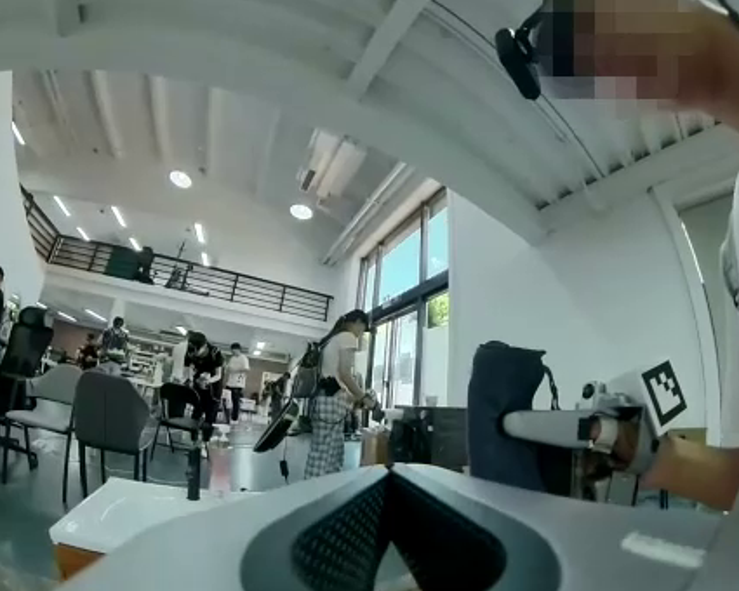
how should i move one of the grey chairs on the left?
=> grip it firmly by the backrest and lift it a little so the legs don't scrape the floor.
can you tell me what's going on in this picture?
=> it's a wide-angle view from a gripper in a bright, high-ceilinged workspace with chairs, tables, a railed upper level and several people standing around.
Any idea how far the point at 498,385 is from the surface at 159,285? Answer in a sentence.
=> Taking depth into account, the point at 498,385 and the surface at 159,285 are 737 cm apart.
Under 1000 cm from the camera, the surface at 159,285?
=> Yes
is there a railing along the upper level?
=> yes, a dark one
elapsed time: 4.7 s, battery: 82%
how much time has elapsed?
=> 4.7 s
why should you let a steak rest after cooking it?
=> resting lets the juices settle back into the meat so it stays moist when you slice it.
